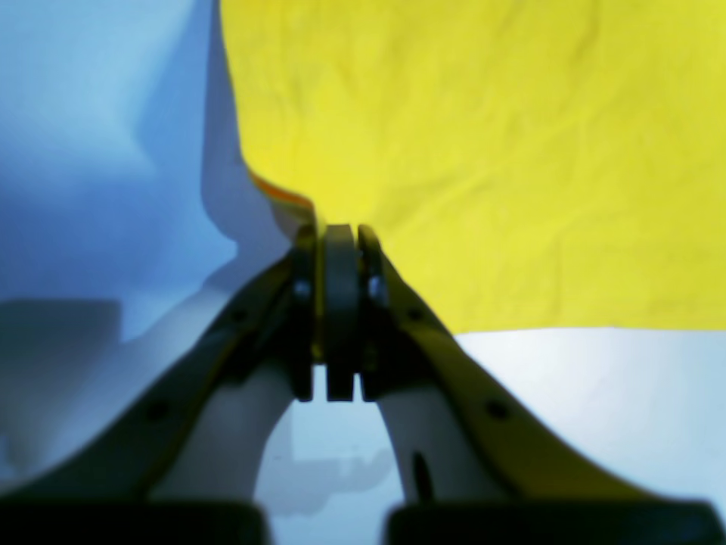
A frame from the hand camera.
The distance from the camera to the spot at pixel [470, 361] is 76 millimetres.
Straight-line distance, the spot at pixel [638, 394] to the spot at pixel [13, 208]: 252 millimetres.
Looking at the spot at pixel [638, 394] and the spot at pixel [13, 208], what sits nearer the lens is the spot at pixel [13, 208].
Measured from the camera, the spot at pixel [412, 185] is 156 millimetres away.
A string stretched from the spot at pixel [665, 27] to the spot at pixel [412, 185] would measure 121 millimetres.
